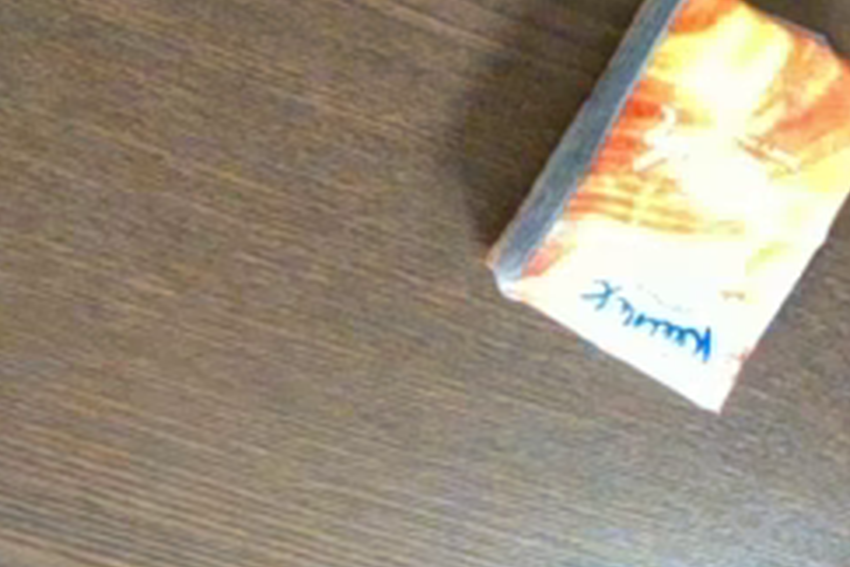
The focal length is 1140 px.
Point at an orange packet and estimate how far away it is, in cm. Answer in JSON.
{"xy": [715, 152], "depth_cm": 22.0}
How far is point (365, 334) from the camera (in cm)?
25.7
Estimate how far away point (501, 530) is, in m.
0.26
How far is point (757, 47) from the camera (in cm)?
21.9
